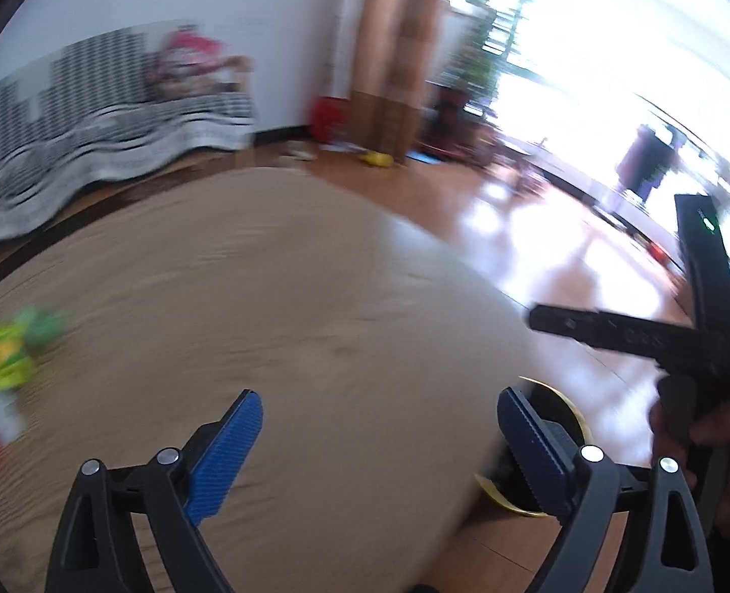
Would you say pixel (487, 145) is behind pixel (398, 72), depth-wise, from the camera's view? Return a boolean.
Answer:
True
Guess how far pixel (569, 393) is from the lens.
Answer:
Approximately 78.3cm
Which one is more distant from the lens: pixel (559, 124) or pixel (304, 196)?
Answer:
Pixel (559, 124)
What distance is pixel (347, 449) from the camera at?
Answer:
Approximately 17.9cm
